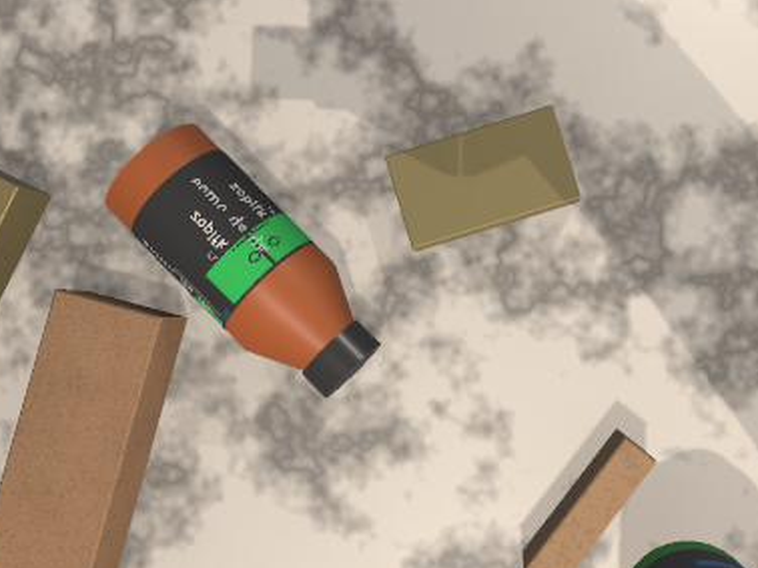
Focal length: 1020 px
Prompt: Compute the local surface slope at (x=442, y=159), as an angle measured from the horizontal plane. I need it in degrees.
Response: 0 degrees

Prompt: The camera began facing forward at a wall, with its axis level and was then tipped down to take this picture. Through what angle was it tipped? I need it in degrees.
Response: 83 degrees

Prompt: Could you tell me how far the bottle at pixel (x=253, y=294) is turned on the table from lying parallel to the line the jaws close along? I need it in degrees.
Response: 43 degrees

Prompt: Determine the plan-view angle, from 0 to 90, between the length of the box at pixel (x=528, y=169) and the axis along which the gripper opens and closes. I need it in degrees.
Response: 19 degrees

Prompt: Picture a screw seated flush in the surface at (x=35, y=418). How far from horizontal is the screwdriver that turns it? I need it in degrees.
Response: 90 degrees

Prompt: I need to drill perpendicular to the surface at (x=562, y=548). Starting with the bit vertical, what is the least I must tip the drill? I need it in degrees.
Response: 0 degrees

